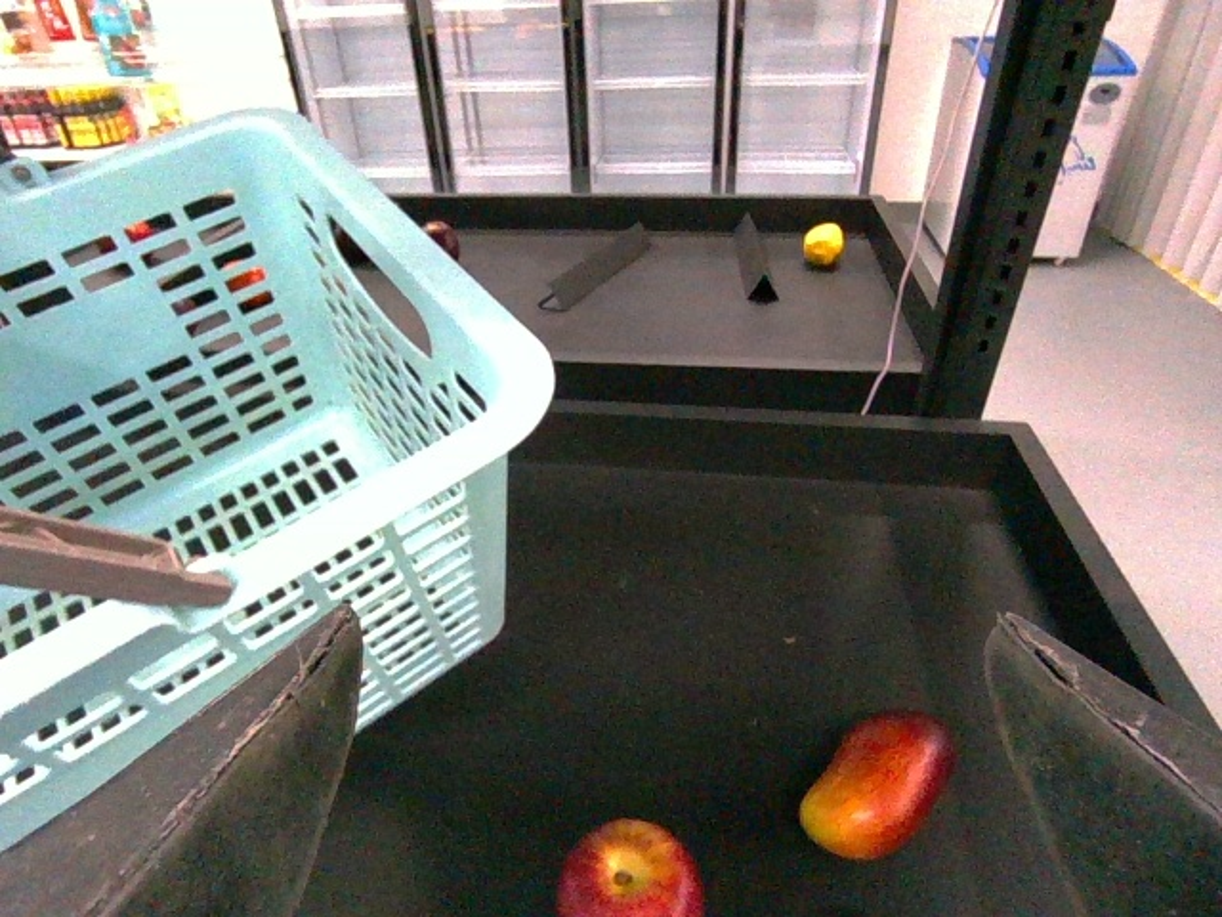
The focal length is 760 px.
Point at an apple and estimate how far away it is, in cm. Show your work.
Location: (631, 870)
Opposite edges: (564, 867), (695, 867)
Apparent span = 695 - 564 = 131 px
True span ≈ 7.3 cm
Depth = focal length × true span / apparent span = 760 × 7.3 / 131 = 42.4 cm
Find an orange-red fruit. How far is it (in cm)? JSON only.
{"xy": [877, 784], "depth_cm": 45.4}
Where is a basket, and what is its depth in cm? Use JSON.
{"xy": [442, 325], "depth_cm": 29.6}
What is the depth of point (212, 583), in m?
0.210
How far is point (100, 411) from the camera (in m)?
0.412
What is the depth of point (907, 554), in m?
0.710
